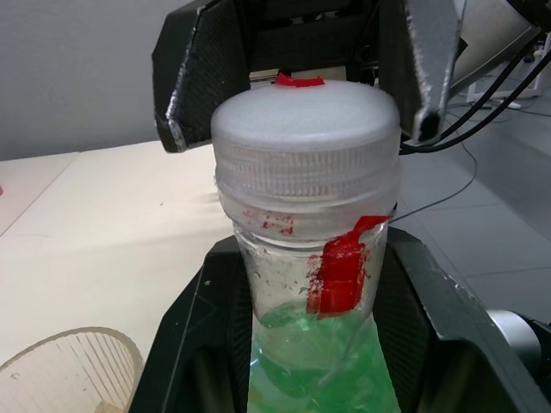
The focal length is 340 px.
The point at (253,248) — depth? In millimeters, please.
about 66mm
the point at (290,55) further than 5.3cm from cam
yes
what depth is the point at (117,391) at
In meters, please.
about 0.167m
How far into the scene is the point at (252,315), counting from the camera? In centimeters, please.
about 7.7cm
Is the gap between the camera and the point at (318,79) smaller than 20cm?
yes
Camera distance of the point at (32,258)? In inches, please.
about 14.1in
